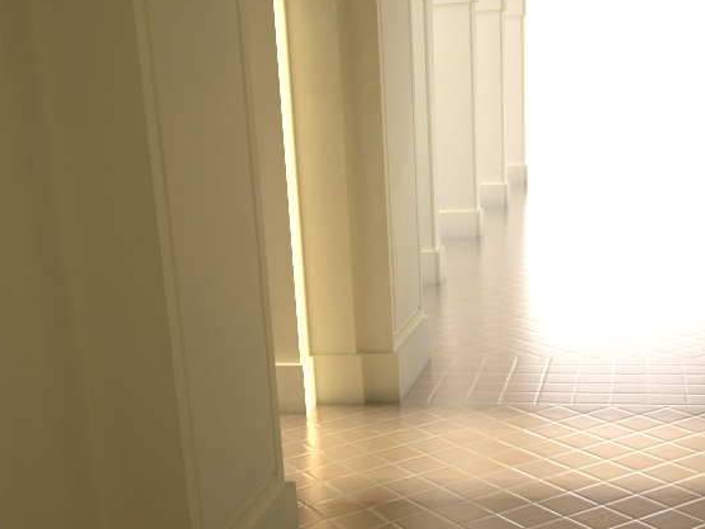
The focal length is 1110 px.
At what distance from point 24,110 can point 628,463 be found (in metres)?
4.86

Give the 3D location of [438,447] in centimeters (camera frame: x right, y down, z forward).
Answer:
(65, 137, 822)

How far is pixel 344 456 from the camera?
8.14m

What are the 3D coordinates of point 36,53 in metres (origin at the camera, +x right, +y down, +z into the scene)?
(-1.33, -0.87, 4.80)

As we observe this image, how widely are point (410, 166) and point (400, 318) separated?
142 centimetres

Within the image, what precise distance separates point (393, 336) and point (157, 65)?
16.0 ft

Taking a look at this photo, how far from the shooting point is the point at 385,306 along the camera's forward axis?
369 inches

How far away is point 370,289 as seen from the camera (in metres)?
9.38

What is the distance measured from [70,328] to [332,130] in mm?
4499

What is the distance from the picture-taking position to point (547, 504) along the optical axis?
7.01 m

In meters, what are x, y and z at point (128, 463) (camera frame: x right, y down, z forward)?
(-1.05, 0.93, 5.10)

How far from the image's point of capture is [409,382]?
9.83m

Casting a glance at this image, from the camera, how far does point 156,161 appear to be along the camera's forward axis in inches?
191

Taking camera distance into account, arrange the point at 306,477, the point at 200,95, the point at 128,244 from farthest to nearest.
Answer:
1. the point at 306,477
2. the point at 200,95
3. the point at 128,244

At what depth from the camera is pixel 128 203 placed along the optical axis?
4.86 meters

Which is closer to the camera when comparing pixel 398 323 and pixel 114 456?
pixel 114 456

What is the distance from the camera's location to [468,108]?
58.9 ft

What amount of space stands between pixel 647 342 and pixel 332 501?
4840mm

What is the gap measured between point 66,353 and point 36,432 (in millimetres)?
429

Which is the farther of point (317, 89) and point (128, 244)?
point (317, 89)

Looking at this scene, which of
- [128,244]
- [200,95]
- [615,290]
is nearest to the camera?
[128,244]

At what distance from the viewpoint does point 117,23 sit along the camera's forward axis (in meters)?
4.73
